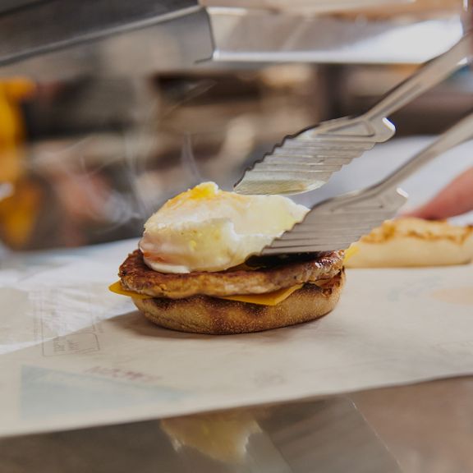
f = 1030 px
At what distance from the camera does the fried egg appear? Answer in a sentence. The estimated depth of the fried egg from the camera is 45.5 cm.
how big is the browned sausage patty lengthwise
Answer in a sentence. End to end, the browned sausage patty spans about 9.7 cm.
